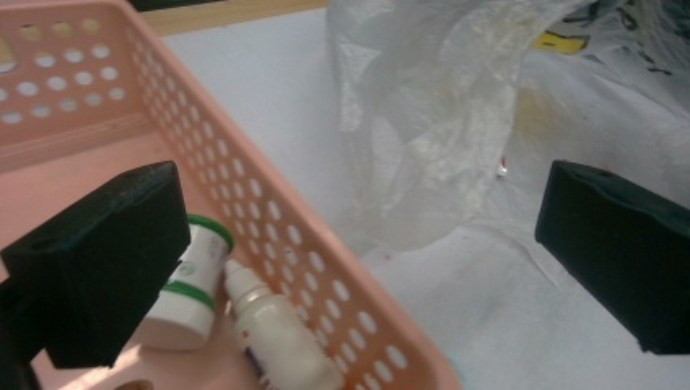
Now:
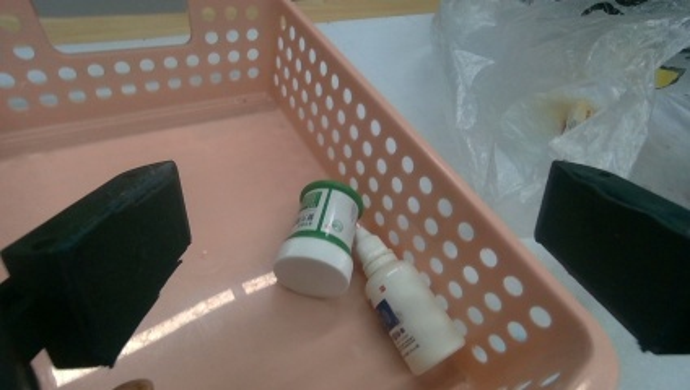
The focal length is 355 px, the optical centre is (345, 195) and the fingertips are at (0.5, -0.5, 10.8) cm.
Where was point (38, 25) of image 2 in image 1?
out of view
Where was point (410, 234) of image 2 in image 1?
[279, 264]
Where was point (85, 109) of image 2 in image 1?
out of view
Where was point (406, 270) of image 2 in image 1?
[277, 307]
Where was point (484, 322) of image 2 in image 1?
[355, 360]
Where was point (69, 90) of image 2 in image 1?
out of view
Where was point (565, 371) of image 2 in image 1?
out of view
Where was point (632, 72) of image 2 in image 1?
[499, 54]
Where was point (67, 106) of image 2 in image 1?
out of view
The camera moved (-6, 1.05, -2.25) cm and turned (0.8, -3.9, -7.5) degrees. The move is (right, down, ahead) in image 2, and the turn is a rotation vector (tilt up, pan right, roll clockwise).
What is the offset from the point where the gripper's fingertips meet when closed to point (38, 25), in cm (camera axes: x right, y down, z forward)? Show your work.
In image 1: out of view, so can't triangulate
Depth by eye ≈ 19.7 cm
Right of the camera ≈ -17.2 cm
Down from the camera ≈ -9.6 cm
From the fingertips = (right, down, depth) - fingertips = (-17.2, -9.6, 19.7) - (0.5, -0.5, 10.8) = (-17.7, -9.1, 8.9) cm
If I closed now, would that point be between the fingertips? no
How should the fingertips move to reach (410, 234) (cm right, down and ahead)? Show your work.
In image 1: (279, 264)
Lens distortion: small
With the camera's turn undone = (279, 264) rotated by (-0.8, 3.9, 7.5) degrees = (295, 261)
Shift in x = 295 - 410 = -115 px
Pixels from centre = 295 - 345 = -50 px
Depth = (focal length * move right - pixels from centre * move ahead) / shift = (355 * (-6) - (-50) * (-2.25)) / (-115) = (-2130 - 112.5) / (-115) = -2242.5 / (-115) = 19.5 cm
Right of the camera = (x - centre x) * depth / focal length = (410 - 345) * 19.5 / 355 = 3.6 cm
Down from the camera = (y - centre y) * depth / focal length = (234 - 195) * 19.5 / 355 = 2.1 cm
From the fingertips = (right, down, depth) - fingertips = (3.6, 2.1, 19.5) - (0.5, -0.5, 10.8) = (3.1, 2.6, 8.7) cm
If I closed now, would that point be between the fingertips? no
